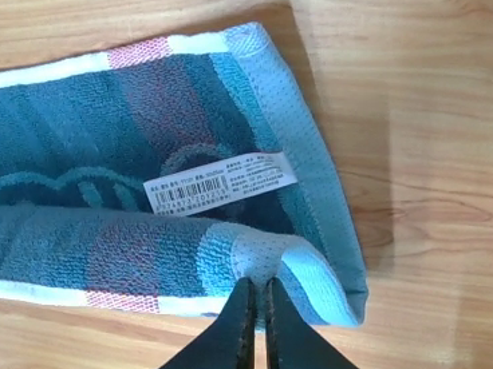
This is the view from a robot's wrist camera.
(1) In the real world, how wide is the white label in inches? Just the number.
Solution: 0.7
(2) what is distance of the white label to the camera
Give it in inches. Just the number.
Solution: 7.7
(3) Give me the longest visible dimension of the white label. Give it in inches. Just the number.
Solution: 2.3
